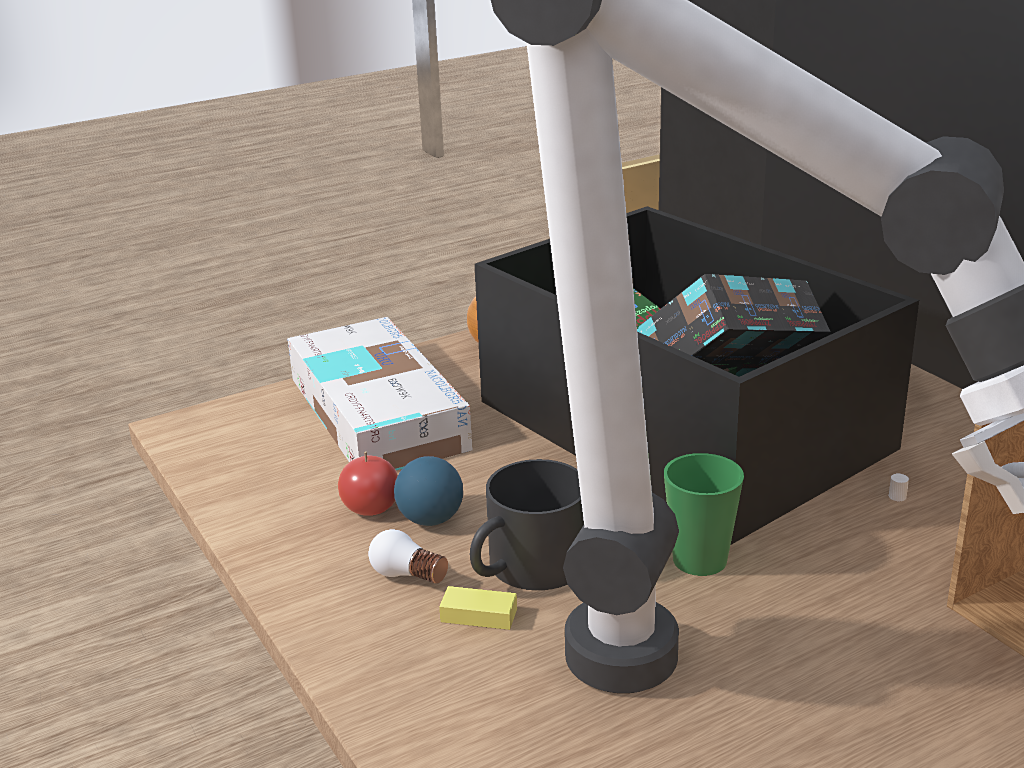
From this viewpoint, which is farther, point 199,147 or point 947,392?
point 199,147

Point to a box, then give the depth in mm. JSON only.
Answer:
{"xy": [379, 394], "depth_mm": 1343}

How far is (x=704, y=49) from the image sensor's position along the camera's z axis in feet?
2.578

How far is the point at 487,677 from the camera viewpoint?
3.354 feet

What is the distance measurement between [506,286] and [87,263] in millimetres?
2858

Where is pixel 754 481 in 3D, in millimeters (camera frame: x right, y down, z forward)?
(224, 90, 1162)

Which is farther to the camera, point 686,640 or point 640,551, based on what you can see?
point 686,640

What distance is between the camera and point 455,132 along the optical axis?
16.303 ft

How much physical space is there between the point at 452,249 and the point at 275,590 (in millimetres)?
2787

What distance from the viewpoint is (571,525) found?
3.618ft

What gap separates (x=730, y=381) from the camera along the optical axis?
3.620 ft

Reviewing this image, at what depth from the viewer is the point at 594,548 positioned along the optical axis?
94.8 centimetres

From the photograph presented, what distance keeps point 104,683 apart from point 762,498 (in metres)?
1.392

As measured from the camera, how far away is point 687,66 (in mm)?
790

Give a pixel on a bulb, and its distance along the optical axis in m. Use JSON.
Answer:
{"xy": [405, 557], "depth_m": 1.121}

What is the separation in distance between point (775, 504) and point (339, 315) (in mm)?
2385

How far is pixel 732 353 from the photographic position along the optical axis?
1.232 meters

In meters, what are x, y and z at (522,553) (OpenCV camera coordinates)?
(0.009, 0.149, 1.107)

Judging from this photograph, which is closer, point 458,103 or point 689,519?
point 689,519
